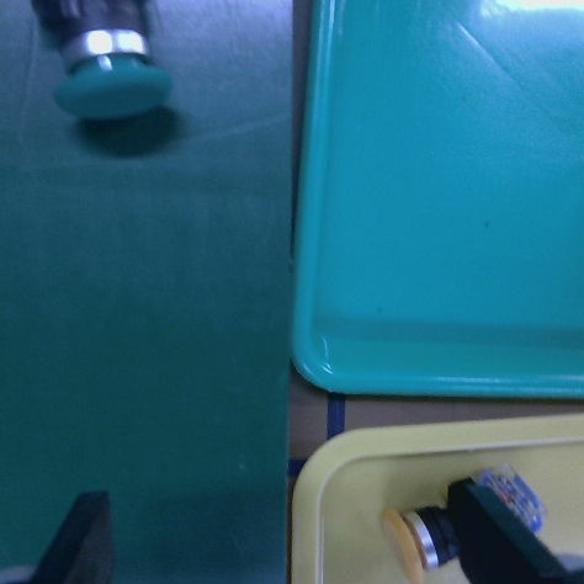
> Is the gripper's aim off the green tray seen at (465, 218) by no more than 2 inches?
No.
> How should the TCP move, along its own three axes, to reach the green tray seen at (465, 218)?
Right by 4.2 inches, up by 3.4 inches and forward by 5.9 inches.
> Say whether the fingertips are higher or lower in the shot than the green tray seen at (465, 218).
Lower.
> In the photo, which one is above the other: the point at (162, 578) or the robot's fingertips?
The robot's fingertips.
